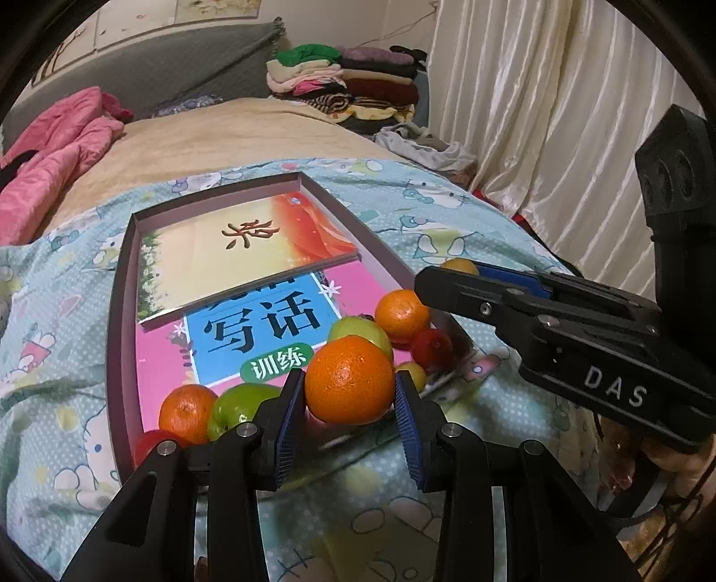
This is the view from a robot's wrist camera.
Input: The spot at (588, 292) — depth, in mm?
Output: 101 mm
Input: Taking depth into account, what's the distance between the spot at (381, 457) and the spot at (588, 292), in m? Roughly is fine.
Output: 0.15 m
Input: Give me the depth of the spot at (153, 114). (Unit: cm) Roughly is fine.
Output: 99 cm
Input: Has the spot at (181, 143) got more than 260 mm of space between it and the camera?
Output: Yes
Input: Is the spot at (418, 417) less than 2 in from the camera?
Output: No
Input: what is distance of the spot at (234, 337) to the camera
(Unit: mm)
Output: 183 mm
